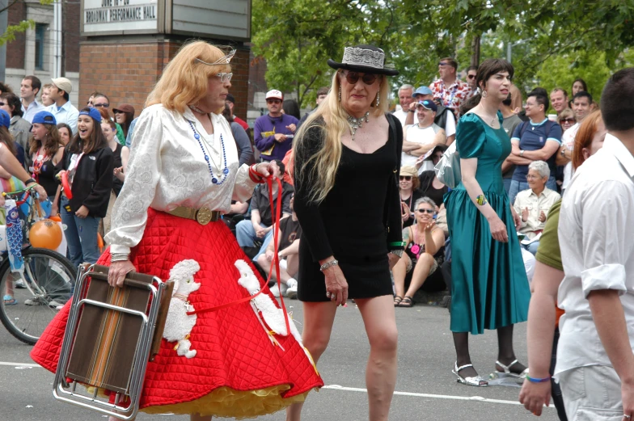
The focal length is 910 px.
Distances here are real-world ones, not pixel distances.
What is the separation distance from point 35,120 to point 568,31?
1012cm

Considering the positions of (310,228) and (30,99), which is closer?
(310,228)

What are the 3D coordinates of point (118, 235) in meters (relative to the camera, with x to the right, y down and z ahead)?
(-0.90, 0.11, 4.11)

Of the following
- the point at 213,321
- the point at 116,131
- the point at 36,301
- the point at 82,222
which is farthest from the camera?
the point at 116,131

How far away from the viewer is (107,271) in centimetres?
415

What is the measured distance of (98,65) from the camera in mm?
15016

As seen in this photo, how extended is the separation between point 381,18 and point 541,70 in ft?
88.4

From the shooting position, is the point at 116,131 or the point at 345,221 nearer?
the point at 345,221

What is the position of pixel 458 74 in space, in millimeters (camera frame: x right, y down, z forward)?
(5870, -5619, 37688)

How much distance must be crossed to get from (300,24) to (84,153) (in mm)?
6631

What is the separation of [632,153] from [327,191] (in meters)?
1.89

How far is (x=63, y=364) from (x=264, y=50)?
1271 cm

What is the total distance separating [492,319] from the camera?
6387mm

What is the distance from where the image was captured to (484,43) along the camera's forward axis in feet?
150

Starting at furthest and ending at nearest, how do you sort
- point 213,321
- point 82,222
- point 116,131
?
point 116,131, point 82,222, point 213,321

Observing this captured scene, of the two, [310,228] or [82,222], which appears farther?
[82,222]

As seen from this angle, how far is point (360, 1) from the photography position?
1541 cm

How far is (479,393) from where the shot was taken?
241 inches

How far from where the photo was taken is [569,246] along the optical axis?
281 cm

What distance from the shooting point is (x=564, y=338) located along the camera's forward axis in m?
2.87

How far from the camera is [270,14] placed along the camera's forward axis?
1612 centimetres

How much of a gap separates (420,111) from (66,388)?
333 inches

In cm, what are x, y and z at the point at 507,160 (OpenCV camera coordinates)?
(234, -62, 1120)
